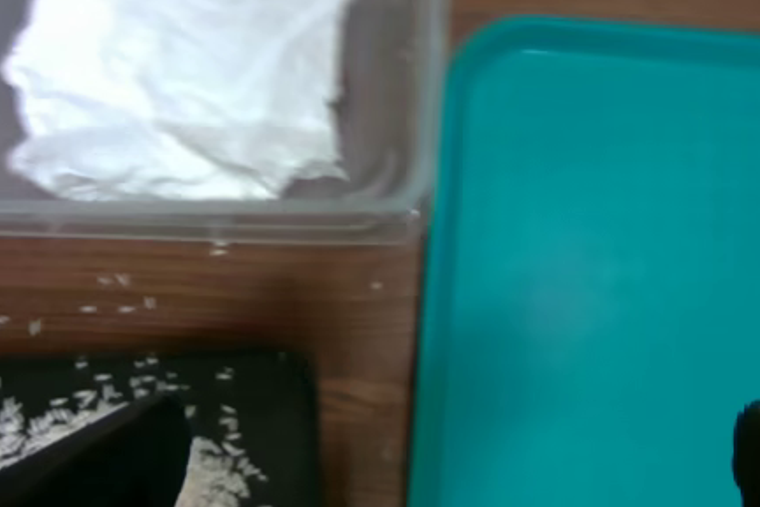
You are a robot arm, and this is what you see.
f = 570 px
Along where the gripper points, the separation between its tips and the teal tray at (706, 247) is 21.0 centimeters.
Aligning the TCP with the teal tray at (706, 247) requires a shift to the right.
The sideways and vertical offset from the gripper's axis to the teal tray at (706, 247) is 13.5 centimeters to the right and 8.2 centimeters down.
